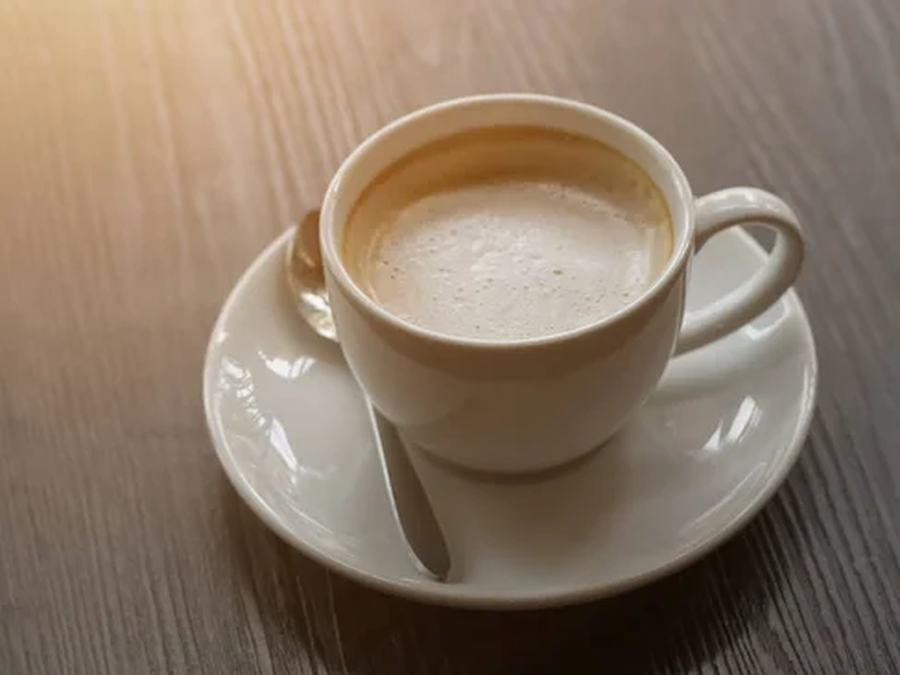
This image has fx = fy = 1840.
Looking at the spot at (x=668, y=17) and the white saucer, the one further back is the spot at (x=668, y=17).
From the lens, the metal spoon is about 45.1 cm away.
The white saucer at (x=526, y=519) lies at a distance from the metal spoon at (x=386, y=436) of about 4.4 cm.
